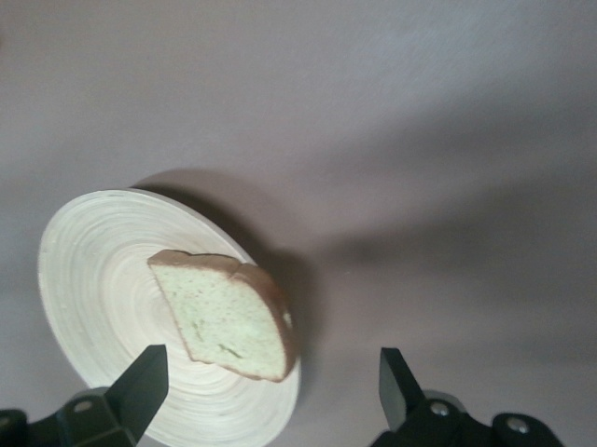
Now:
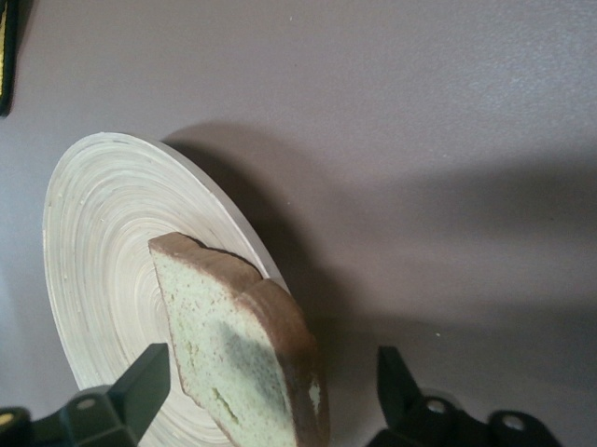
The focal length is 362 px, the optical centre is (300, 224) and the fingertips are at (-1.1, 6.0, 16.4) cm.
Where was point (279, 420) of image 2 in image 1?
[270, 339]
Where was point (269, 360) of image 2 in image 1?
[259, 305]
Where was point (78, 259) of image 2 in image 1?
[75, 289]
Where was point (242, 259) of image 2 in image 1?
[225, 255]
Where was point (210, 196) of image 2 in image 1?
[196, 221]
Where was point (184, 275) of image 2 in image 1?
[186, 275]
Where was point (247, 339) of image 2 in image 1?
[242, 299]
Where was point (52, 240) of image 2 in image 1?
[49, 279]
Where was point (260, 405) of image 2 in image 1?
[257, 336]
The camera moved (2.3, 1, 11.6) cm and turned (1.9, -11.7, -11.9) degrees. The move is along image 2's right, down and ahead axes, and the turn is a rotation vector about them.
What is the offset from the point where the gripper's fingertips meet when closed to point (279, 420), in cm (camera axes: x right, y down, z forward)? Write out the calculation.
Same point in image 1: (270, 339)
Lens distortion: small
Without the rotation = (270, 339) rotated by (-1.9, 11.7, 11.9) degrees = (319, 351)
Parallax in y = 351 − 420 = -69 px
Pixels from centre = 351 − 224 = 127 px
Depth = (focal length × move down − pixels from centre × move ahead) ÷ parallax = (362 × 1 − 127 × 11.6) ÷ (-69) = (362 − 1473.2) ÷ (-69) = -1111.2 ÷ (-69) = 16.1 cm
Right of the camera = (x − centre x) × depth ÷ focal length = (279 − 300) × 16.1 ÷ 362 = -0.9 cm
Down from the camera = (y − centre y) × depth ÷ focal length = (420 − 224) × 16.1 ÷ 362 = 8.7 cm
Offset = (right, down, depth) − fingertips = (-0.9, 8.7, 16.1) − (-1.1, 6.0, 16.4) = (0.2, 2.7, -0.3) cm
Would closing now pinch that exact spot? no
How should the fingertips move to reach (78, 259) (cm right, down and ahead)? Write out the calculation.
Same point in image 1: (75, 289)
Lens distortion: small
Without the rotation = (75, 289) rotated by (-1.9, 11.7, 11.9) degrees = (157, 258)
Parallax in x = 157 − 78 = 79 px
Pixels from centre = 157 − 300 = -143 px
Depth = (focal length × move right − pixels from centre × move ahead) ÷ parallax = (362 × 2.3 − (-143) × 11.6) ÷ 79 = (832.6 − (-1658.8)) ÷ 79 = 2491.4 ÷ 79 = 31.5 cm
Right of the camera ≈ -19.5 cm
Down from the camera ≈ 3.0 cm
Offset = (right, down, depth) − fingertips = (-19.5, 3.0, 31.5) − (-1.1, 6.0, 16.4) = (-18.4, -3.0, 15.1) cm
Would closing now pinch that exact spot? no
